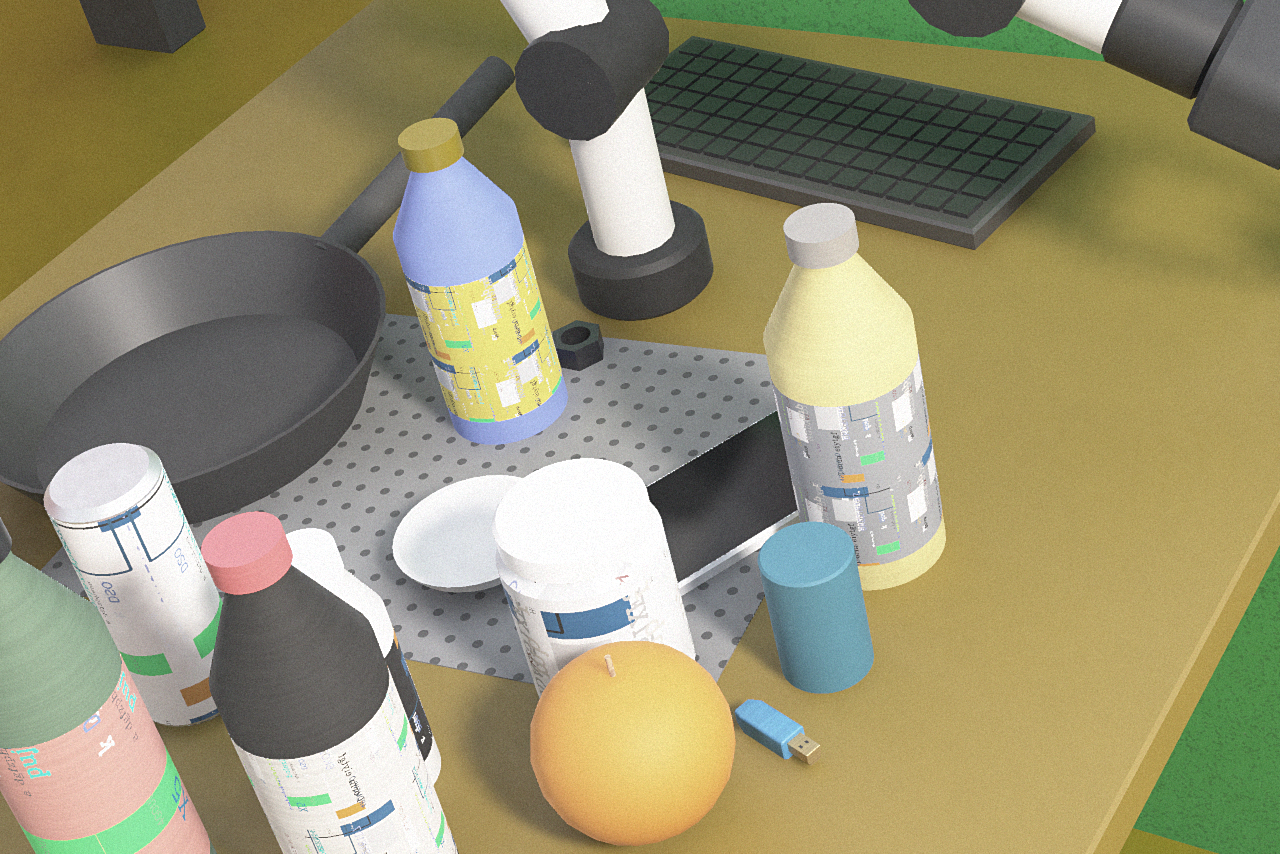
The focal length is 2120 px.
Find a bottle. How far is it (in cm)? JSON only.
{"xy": [475, 292], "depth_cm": 105.0}
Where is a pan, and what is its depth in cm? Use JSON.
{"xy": [213, 350], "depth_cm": 122.9}
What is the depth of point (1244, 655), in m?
1.56
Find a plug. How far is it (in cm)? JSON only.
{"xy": [776, 731], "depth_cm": 89.1}
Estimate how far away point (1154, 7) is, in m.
0.94
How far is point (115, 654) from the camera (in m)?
0.83
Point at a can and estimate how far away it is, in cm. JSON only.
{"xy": [141, 574], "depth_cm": 92.5}
